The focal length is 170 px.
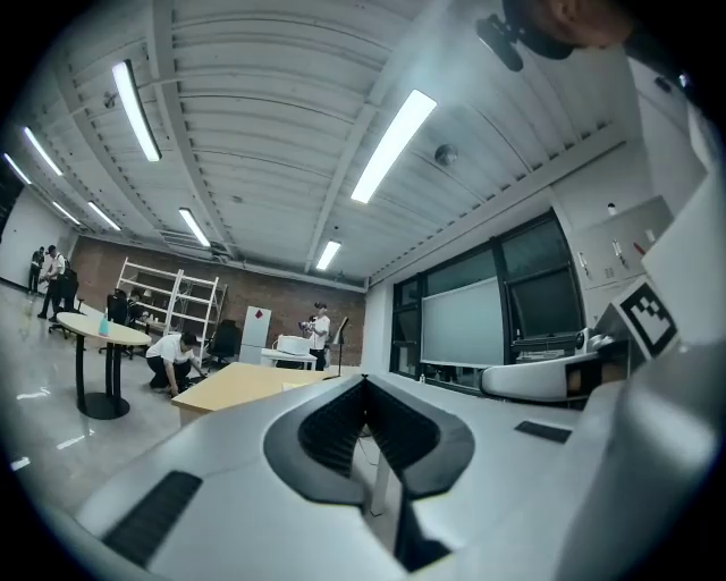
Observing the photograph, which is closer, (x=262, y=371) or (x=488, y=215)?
(x=262, y=371)

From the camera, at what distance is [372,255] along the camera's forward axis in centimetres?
362.9

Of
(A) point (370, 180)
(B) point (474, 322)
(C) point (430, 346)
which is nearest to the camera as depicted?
(A) point (370, 180)

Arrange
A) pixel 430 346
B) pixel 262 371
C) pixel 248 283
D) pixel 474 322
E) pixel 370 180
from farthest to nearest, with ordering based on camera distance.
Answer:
pixel 248 283
pixel 430 346
pixel 474 322
pixel 370 180
pixel 262 371

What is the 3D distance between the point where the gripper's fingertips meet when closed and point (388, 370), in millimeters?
3999

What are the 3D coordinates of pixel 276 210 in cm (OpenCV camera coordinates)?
(-133.4, -127.2, 237.7)

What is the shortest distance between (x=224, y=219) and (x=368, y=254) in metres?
2.938

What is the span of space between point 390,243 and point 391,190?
1.233 meters

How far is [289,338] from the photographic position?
2.414 meters

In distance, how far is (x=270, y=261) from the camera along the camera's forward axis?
425.2 cm

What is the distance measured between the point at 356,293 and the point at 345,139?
158.42 inches

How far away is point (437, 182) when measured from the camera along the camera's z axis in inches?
66.13

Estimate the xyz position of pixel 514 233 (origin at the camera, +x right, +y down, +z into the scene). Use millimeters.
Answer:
(2066, -791, 1795)

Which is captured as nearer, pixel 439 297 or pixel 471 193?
pixel 471 193

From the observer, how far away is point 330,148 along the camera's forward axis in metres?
1.415

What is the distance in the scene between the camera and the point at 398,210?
223.5 centimetres

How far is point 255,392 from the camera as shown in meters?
0.736

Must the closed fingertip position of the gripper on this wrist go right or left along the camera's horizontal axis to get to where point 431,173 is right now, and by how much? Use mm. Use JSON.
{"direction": "right", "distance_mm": 758}

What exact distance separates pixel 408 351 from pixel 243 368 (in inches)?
123.21

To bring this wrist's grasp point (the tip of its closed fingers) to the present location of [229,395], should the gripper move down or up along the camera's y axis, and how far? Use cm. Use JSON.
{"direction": "down", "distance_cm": 42.9}

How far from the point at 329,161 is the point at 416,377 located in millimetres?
3616

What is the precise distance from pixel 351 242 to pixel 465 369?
2.914 metres

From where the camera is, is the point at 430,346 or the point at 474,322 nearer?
the point at 474,322

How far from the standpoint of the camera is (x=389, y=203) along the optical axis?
2.126 metres

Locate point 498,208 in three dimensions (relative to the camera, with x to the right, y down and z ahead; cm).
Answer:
(166.7, -101.6, 163.5)

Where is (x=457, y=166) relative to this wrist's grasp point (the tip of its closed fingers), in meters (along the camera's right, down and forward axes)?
(1.004, -1.375, 1.316)

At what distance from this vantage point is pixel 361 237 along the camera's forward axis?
9.791ft
